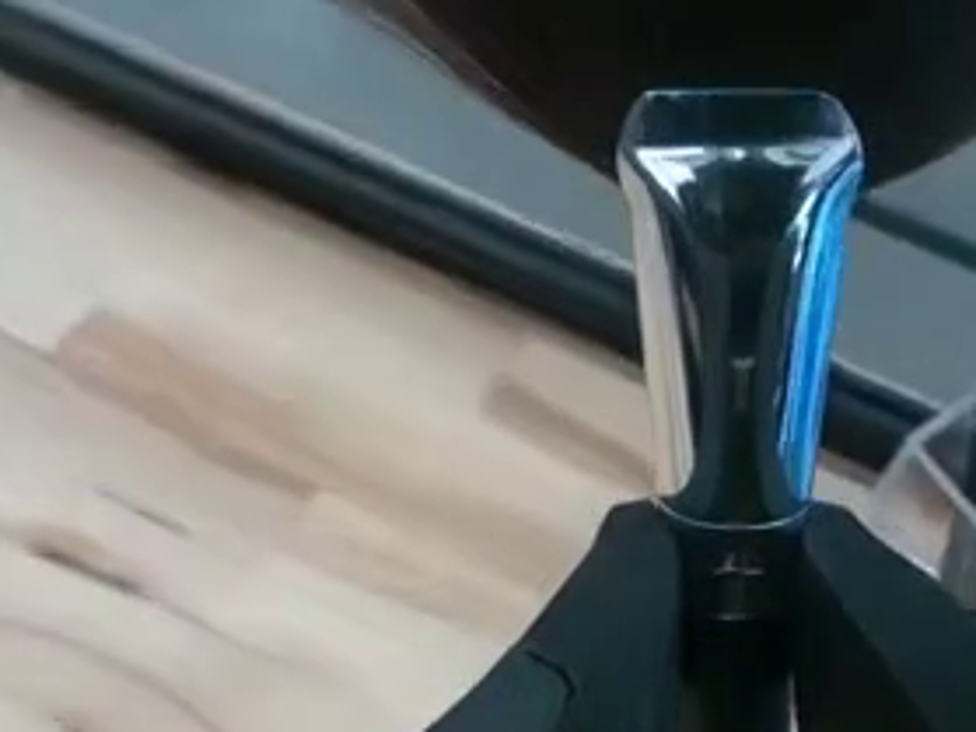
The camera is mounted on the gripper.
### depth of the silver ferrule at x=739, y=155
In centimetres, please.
Its depth is about 8.6 centimetres.

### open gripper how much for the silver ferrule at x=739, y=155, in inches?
Approximately 0.6 inches.

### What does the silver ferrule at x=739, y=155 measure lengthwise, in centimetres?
Roughly 3.5 centimetres at its longest.

